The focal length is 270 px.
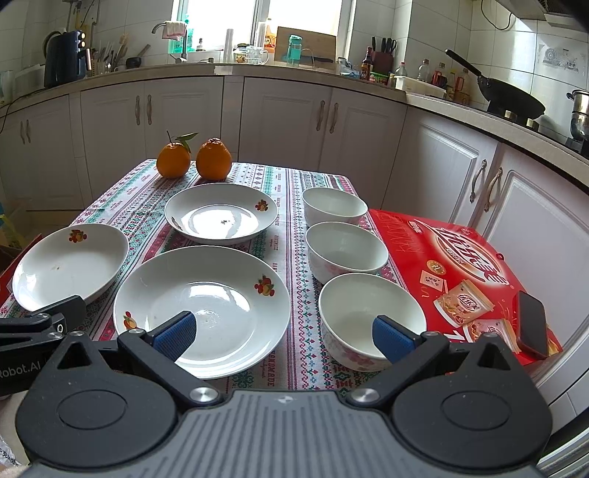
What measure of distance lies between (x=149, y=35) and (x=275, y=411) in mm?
1906

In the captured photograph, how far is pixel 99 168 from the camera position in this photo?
3.757 feet

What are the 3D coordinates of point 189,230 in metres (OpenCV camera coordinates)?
(-0.149, -0.034, 0.406)

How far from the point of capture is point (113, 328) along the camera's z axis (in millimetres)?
246

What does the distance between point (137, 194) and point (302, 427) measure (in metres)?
0.570

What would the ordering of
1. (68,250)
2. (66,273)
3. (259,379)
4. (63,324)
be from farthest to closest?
1. (68,250)
2. (66,273)
3. (259,379)
4. (63,324)

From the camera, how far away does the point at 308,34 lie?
1.214m

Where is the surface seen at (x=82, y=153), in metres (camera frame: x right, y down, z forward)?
(-1.062, -0.518, 1.074)

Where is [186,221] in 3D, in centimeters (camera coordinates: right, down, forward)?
(-16.0, -4.9, 42.1)

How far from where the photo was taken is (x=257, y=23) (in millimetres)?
1227

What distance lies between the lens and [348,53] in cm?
131.7

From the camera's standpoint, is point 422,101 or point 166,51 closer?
point 422,101

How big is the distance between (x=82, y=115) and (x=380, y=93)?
143.3 centimetres

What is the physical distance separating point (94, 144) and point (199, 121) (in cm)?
58.7

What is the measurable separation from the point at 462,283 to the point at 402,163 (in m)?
0.929

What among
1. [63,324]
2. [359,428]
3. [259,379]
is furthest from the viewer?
[259,379]

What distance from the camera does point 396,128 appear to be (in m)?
1.144

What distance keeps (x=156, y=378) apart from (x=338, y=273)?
0.864ft

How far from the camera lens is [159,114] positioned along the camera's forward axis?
1.035 metres

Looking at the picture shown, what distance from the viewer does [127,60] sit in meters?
1.147

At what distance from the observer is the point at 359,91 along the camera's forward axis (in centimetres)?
101.5

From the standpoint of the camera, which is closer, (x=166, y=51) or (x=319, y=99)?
(x=319, y=99)

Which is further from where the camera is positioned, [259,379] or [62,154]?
[62,154]
